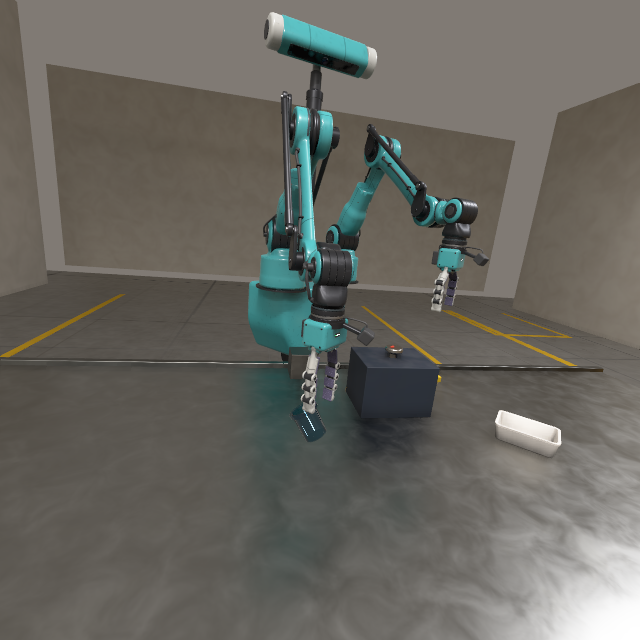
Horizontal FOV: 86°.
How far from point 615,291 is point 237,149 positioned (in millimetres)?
7819

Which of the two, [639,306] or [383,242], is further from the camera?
[383,242]

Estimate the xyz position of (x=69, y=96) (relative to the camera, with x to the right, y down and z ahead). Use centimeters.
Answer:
(-514.2, -458.8, 704.7)

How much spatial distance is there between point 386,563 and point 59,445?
0.59 m

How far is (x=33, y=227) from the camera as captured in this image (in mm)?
5394

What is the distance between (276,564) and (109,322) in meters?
4.41

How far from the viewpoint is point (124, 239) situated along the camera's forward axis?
7.92 m

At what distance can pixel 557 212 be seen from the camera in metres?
6.58

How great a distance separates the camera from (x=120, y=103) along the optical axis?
7233 millimetres

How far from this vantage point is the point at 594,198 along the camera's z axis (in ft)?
19.27

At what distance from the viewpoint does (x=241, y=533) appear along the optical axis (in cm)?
47.9

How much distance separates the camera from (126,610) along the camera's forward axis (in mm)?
373

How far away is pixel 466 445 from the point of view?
2.421 feet

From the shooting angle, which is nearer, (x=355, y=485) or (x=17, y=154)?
(x=355, y=485)

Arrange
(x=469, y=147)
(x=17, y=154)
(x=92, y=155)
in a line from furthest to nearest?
(x=469, y=147)
(x=92, y=155)
(x=17, y=154)

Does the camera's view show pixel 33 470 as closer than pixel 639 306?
Yes

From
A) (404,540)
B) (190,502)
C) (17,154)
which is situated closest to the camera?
(404,540)

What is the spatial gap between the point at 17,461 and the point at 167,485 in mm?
263

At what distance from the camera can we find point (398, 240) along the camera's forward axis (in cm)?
911.4

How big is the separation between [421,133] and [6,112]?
314.84 inches

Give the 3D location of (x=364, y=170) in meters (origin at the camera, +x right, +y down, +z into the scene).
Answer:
(1.100, -3.695, 8.486)

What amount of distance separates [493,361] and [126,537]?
418.3 centimetres

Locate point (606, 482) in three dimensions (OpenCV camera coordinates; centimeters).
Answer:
(55.0, 31.2, 65.9)
